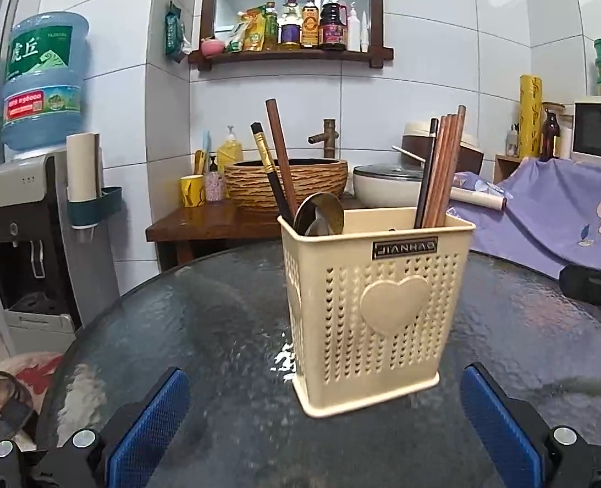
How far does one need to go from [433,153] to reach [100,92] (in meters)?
0.980

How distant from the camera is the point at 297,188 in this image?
89.7 cm

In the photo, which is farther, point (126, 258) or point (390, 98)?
point (390, 98)

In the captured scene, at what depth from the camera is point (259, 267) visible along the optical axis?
1.923 feet

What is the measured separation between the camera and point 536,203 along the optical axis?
0.864 meters

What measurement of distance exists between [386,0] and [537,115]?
2.496ft

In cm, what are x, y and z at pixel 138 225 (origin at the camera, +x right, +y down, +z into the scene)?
(-49.3, -6.3, 94.7)

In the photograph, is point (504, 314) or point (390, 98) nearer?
point (504, 314)

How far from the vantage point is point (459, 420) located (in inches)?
9.22

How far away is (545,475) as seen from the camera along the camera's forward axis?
0.156 ft

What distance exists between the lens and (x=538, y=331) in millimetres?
348

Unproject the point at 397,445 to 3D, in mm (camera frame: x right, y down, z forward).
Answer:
(73, 155, 219)

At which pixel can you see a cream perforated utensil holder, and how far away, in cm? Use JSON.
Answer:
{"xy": [371, 308], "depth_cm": 23.0}

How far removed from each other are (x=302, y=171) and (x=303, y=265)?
2.307 feet

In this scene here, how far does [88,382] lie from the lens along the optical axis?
28.4 centimetres

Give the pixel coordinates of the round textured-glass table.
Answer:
(228, 330)

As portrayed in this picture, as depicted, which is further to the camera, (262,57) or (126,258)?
(262,57)

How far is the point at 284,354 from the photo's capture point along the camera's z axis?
344mm

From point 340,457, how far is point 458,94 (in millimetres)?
1406

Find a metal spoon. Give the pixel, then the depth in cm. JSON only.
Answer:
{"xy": [321, 217], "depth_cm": 25.7}
